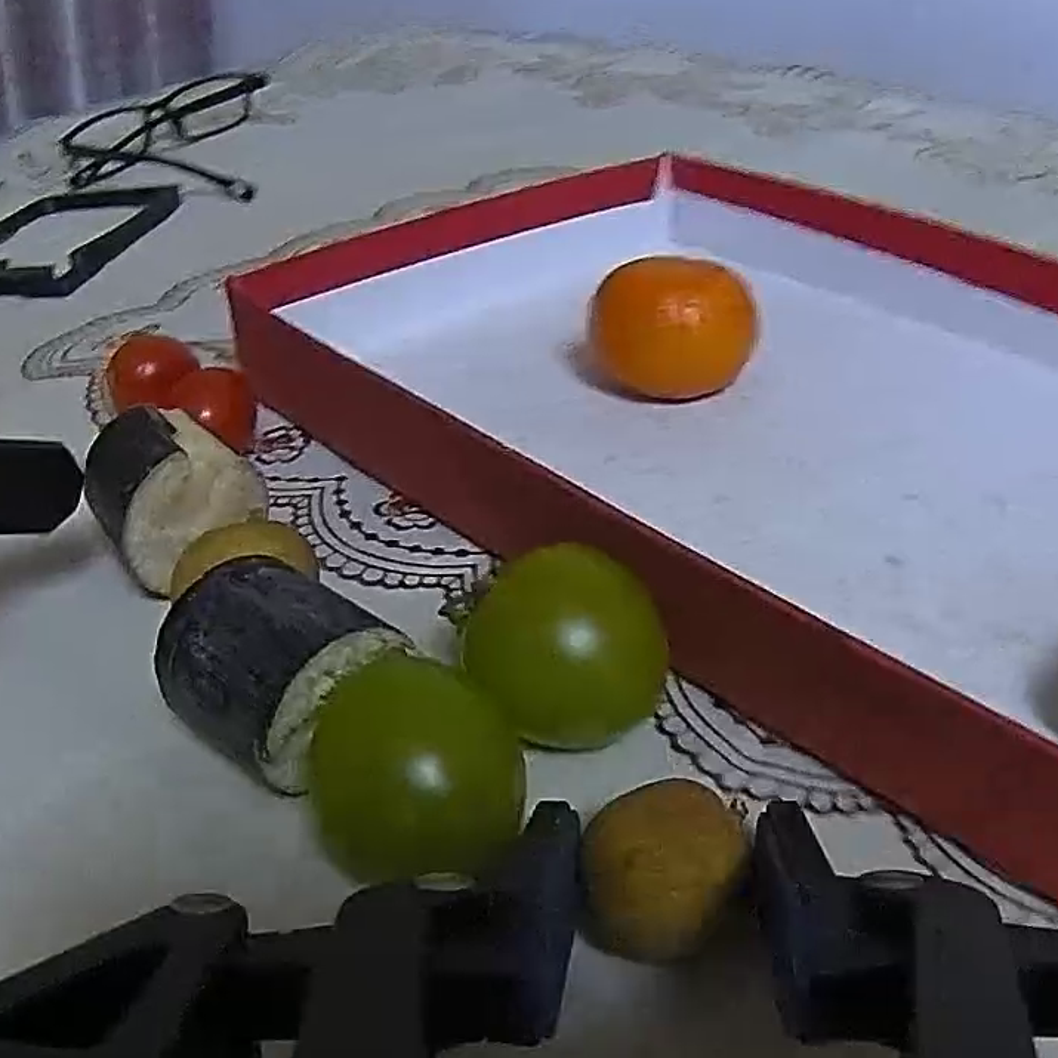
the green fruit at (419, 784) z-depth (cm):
15.1
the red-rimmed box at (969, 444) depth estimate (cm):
28.3
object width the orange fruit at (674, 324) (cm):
4.4
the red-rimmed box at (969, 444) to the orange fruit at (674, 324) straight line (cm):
8.3
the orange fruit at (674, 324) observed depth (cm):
28.0
